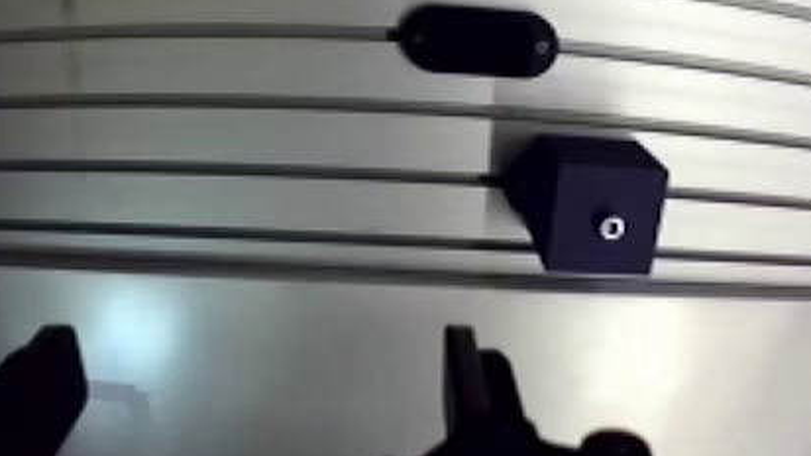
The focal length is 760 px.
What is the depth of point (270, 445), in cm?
62.2
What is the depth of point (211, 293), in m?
0.56
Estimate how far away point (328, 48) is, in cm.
49.2
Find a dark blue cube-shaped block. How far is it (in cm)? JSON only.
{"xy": [582, 183], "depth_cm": 46.0}
